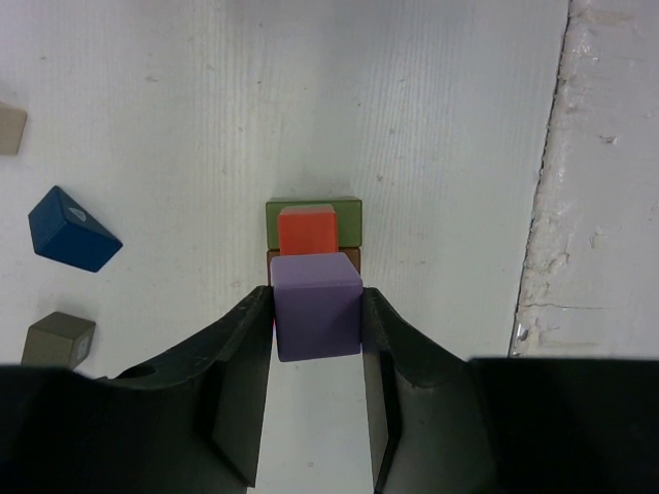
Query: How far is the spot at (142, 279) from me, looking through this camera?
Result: About 27.9 centimetres.
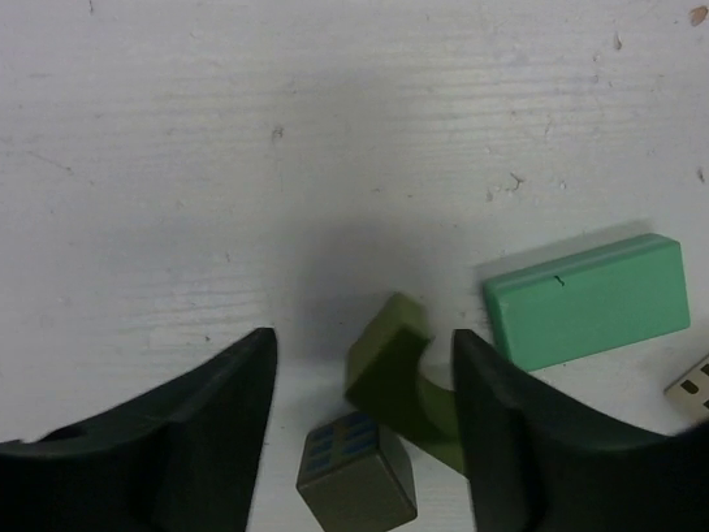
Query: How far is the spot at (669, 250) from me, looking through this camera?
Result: About 14.7 centimetres.
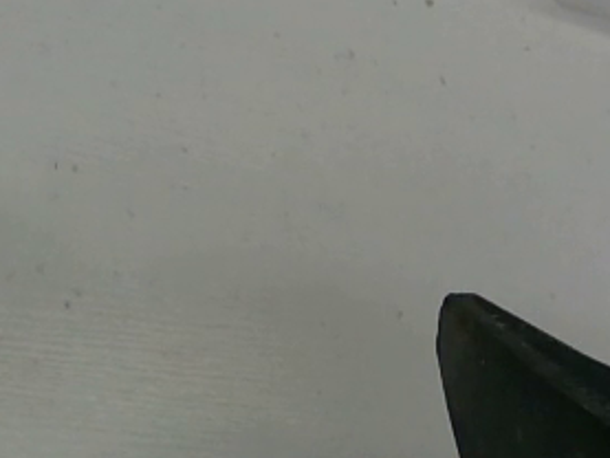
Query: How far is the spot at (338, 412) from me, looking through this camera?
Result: About 38.7 centimetres.
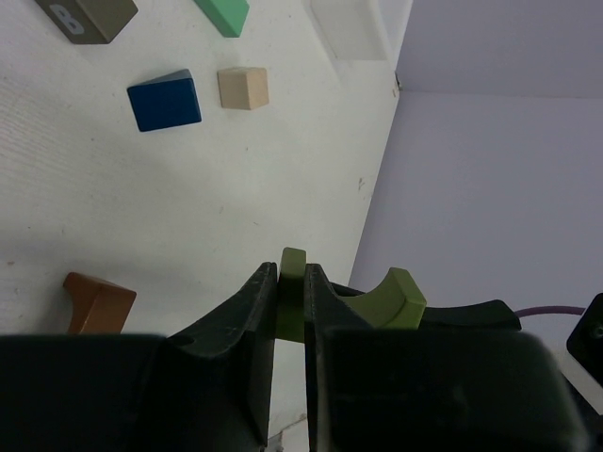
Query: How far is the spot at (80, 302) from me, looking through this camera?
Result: About 20.4 centimetres.
